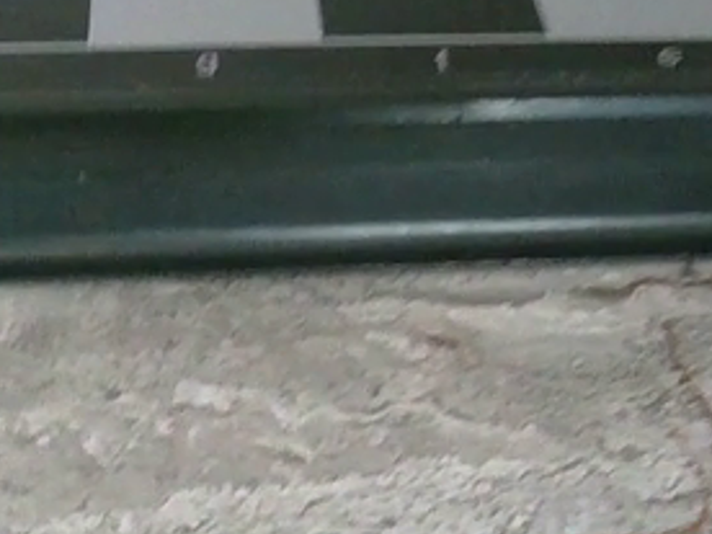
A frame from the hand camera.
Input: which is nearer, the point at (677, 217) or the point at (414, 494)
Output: the point at (414, 494)
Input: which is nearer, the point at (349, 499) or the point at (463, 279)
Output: the point at (349, 499)
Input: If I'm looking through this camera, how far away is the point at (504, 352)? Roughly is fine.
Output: roughly 19 cm
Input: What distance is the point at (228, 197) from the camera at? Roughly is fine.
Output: roughly 18 cm
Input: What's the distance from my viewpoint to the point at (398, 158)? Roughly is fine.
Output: roughly 18 cm
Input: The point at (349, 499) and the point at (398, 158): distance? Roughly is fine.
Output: roughly 6 cm
